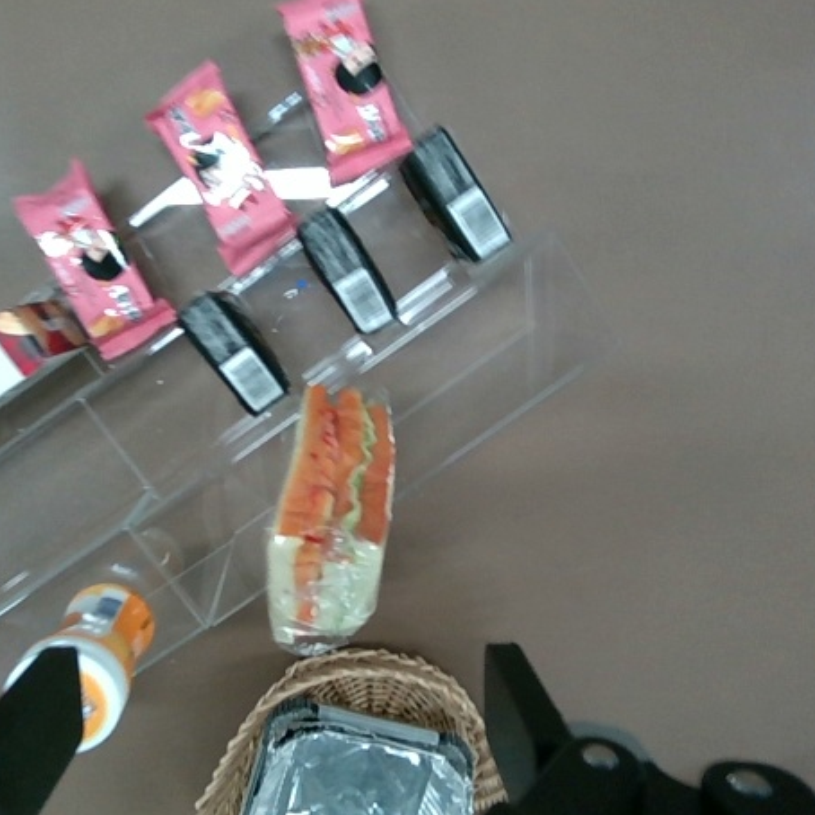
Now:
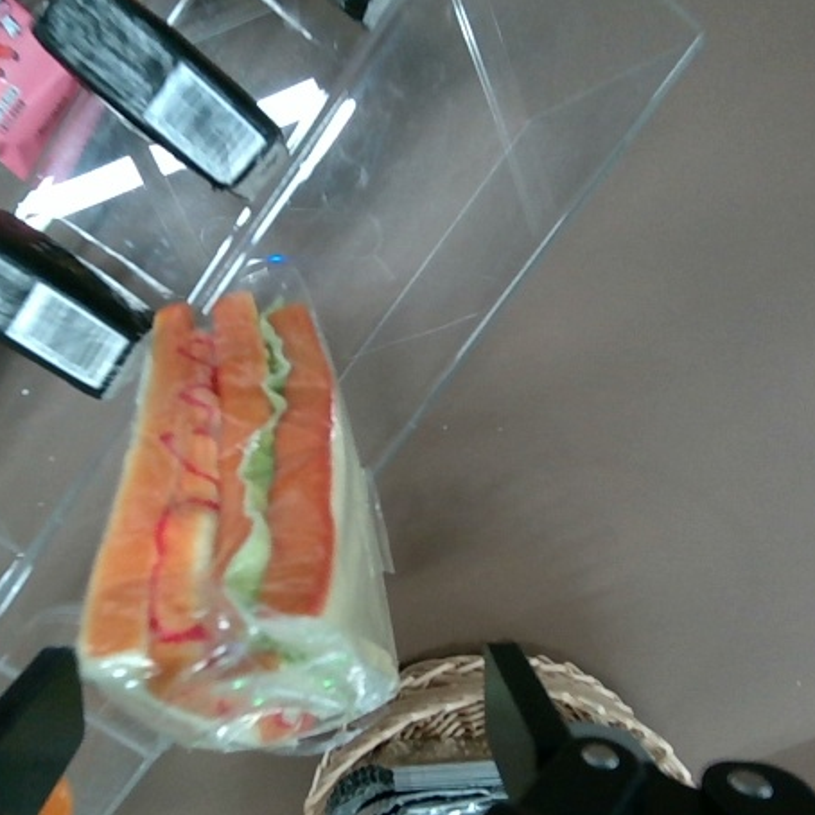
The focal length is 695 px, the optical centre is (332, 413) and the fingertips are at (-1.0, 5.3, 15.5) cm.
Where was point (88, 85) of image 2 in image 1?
[313, 261]
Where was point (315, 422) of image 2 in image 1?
[382, 470]
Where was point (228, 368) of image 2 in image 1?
[344, 430]
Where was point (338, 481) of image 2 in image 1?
[389, 500]
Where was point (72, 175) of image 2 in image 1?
[257, 274]
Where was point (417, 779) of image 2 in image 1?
[333, 715]
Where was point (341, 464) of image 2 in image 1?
[391, 493]
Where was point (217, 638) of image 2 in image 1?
[333, 542]
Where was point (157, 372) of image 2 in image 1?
[309, 421]
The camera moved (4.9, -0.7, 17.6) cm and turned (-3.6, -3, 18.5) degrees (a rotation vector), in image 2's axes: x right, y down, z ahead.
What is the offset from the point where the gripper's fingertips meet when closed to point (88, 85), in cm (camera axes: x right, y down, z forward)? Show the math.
Same point in image 1: (313, 261)
Lens distortion: small
With the camera's turn undone = (313, 261) rotated by (3.6, 3, -18.5) degrees = (294, 224)
Parallax in x = 294 - 88 = 206 px
Pixels from centre = 294 - 332 = -38 px
Depth = (focal length · move right - pixels from centre · move ahead) / parallax = (695 · 4.9 - (-38) · 17.6) / 206 = (3405.5 - (-668.8)) / 206 = 4074.3 / 206 = 19.8 cm
Right of the camera ≈ -7.0 cm
Down from the camera ≈ -9.5 cm
Offset = (right, down, depth) - fingertips = (-7.0, -9.5, 19.8) - (-1.0, 5.3, 15.5) = (-6.0, -14.8, 4.3) cm
Between the fingers? no
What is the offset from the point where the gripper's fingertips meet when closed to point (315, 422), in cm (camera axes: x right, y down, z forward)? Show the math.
Same point in image 1: (382, 470)
Lens distortion: small
With the camera's turn undone = (382, 470) rotated by (3.6, 3, -18.5) degrees = (427, 402)
Parallax in x = 427 - 315 = 112 px
Pixels from centre = 427 - 332 = 95 px
Depth = (focal length · move right - pixels from centre · move ahead) / parallax = (695 · 4.9 - 95 · 17.6) / 112 = (3405.5 - 1672) / 112 = 1733.5 / 112 = 15.5 cm
Right of the camera = (x - centre x) · depth / focal length = (315 - 332) · 15.5 / 695 = -0.4 cm
Down from the camera = (y - centre y) · depth / focal length = (422 - 413) · 15.5 / 695 = 0.2 cm
Offset = (right, down, depth) - fingertips = (-0.4, 0.2, 15.5) - (-1.0, 5.3, 15.5) = (0.6, -5.1, 0.0) cm
Between the fingers? no
